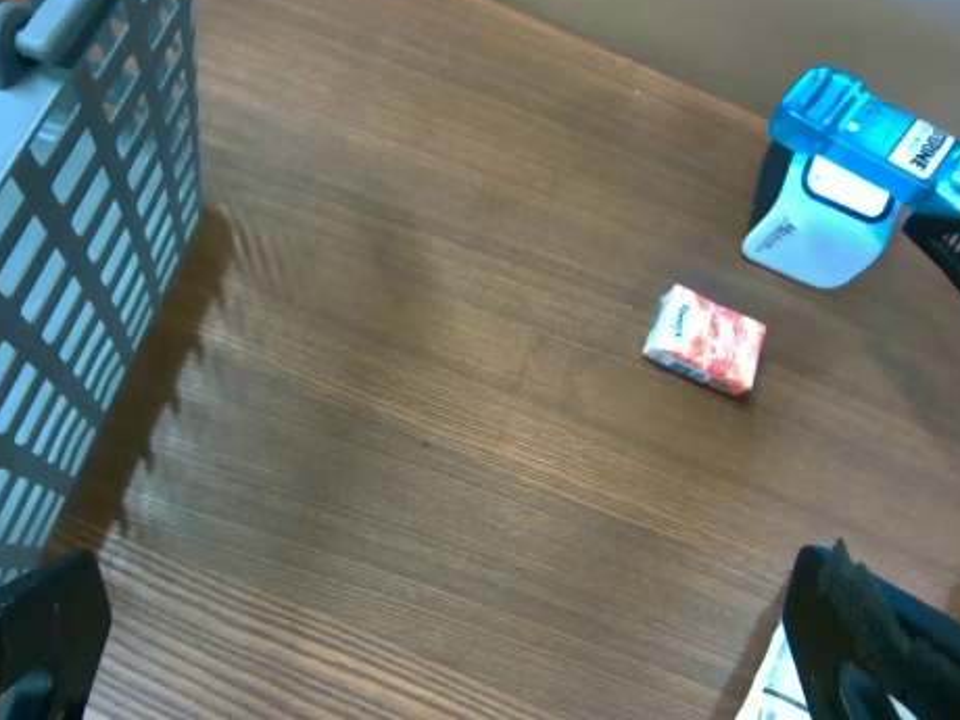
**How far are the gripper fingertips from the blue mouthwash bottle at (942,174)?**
about 429 mm

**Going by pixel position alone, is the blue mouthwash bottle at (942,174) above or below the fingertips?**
above

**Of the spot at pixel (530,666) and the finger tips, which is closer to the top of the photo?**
the finger tips

